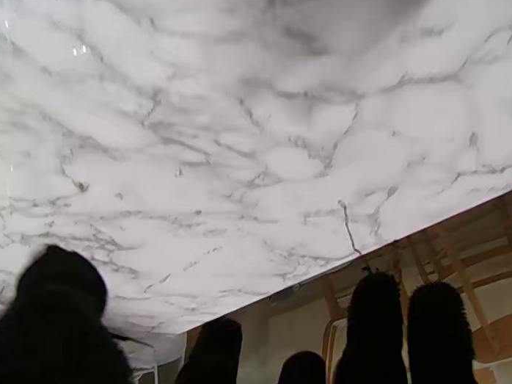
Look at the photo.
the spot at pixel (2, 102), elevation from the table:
0 millimetres
